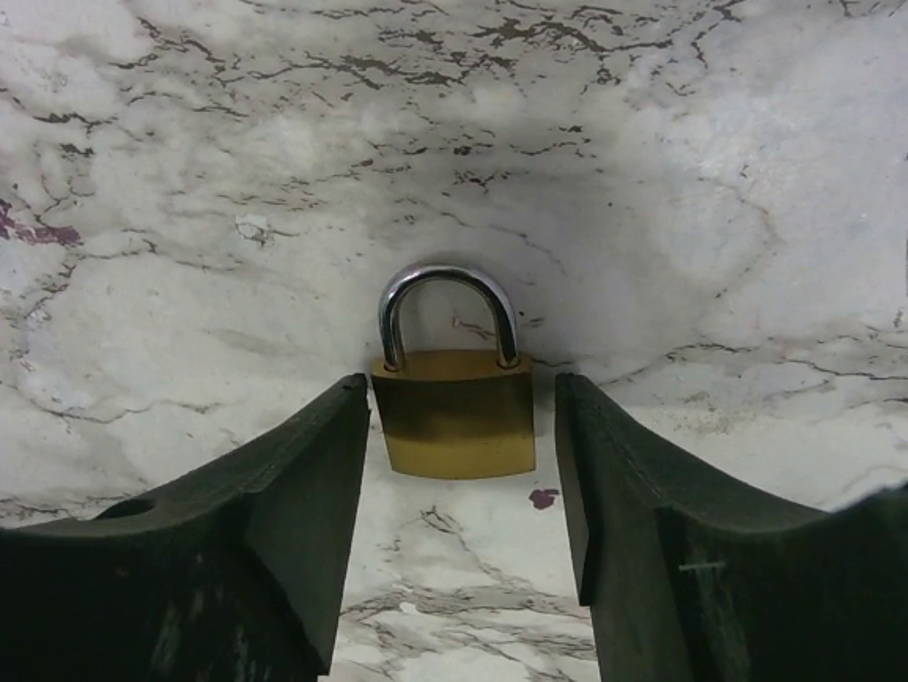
Looking at the gripper camera image, is the brass padlock at [454, 407] wider than 0.02 m? (yes/no) -> Yes
With the silver shackle at [408, 279] as the fixed target, is the brass padlock at [454, 407] moved down or up in the image? -> Up
